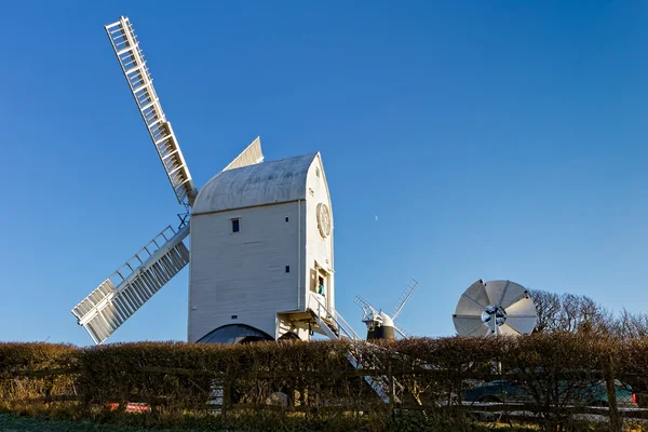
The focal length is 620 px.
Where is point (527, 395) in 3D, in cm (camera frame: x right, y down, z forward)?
(356, 315, 1083)

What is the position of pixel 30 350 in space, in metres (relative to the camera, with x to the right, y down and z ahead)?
(-7.57, 3.47, 15.97)

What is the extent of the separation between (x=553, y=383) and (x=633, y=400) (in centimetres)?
147

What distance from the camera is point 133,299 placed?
26.3 metres

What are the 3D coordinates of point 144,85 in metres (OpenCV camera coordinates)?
(-7.81, -5.65, 26.88)

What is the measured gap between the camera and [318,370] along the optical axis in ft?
40.0

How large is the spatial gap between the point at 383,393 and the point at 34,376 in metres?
9.38

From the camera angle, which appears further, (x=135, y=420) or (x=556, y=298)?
(x=556, y=298)

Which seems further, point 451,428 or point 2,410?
point 2,410

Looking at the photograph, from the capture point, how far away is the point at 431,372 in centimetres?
1138

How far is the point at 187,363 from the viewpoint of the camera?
1324cm

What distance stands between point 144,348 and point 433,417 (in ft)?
21.3

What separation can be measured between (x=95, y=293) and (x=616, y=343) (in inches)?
795

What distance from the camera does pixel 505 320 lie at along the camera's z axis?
17.8m

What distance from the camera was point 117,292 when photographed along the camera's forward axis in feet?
84.0

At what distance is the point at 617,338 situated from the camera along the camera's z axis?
1069cm

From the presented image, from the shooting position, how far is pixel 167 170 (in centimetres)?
2719

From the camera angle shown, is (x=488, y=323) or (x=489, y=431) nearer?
(x=489, y=431)

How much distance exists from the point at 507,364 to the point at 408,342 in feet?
6.03

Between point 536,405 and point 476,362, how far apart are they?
1206 millimetres

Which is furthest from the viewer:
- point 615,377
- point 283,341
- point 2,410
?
point 2,410

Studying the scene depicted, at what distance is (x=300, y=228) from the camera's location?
23.1 meters

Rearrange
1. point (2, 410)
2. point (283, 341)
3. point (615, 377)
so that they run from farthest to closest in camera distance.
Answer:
point (2, 410) → point (283, 341) → point (615, 377)
